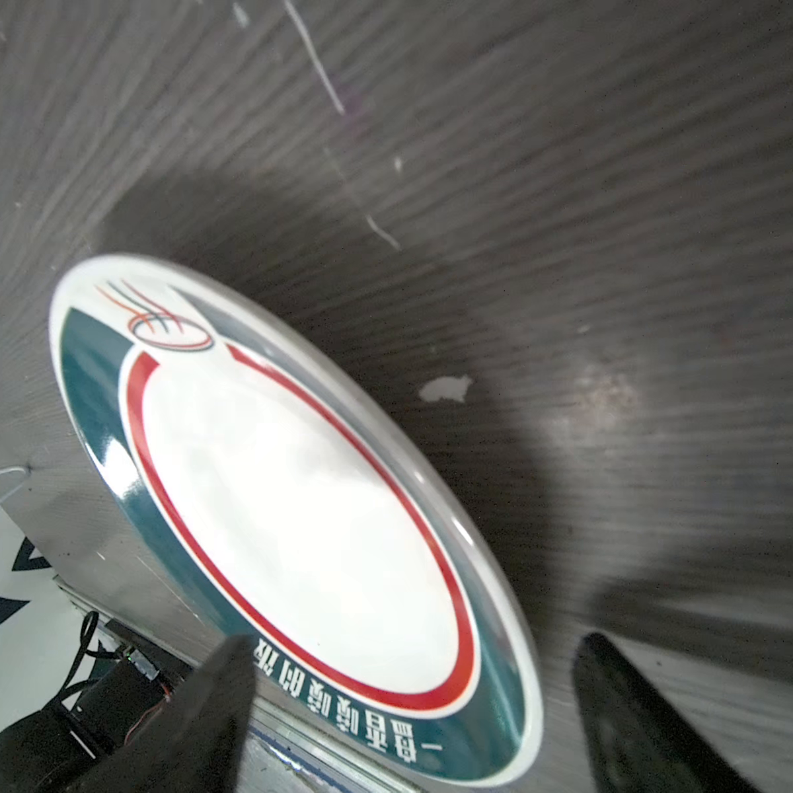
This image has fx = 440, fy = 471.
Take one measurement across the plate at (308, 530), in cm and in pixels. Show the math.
Actual size ≈ 15.3 cm
Opposite edges: (64, 277), (532, 762)
Size in pixels = √((532 - 64)² + (762 - 277)²) = 674 px
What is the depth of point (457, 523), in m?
0.079
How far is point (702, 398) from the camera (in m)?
0.064
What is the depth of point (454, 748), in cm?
12.9
